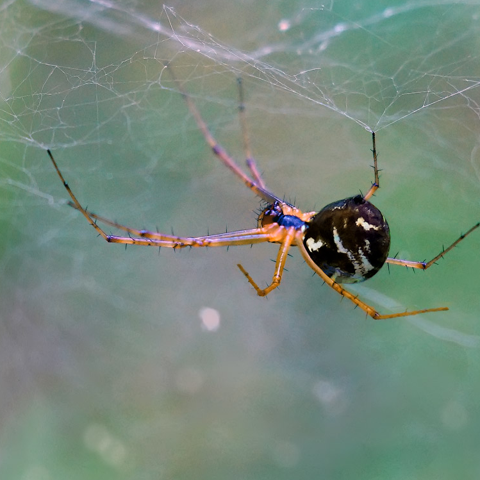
How far is the spider from where the picture was taken? (Unit: millimeters) -> 37 millimeters
